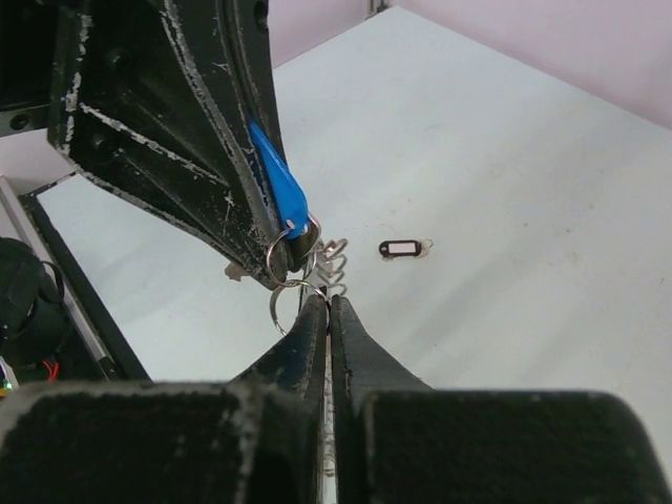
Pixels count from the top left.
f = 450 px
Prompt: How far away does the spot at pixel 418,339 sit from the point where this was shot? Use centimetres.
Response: About 45.8 centimetres.

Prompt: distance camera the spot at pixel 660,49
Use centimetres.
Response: Estimated at 57.8 centimetres.

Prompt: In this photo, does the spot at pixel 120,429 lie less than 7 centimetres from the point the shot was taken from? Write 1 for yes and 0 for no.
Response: 1

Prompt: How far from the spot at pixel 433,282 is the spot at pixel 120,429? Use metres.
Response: Just about 0.479 metres.

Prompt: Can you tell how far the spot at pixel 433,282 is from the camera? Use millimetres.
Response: The camera is 496 millimetres from the spot at pixel 433,282.

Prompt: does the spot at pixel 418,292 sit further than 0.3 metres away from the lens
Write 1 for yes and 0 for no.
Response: 1

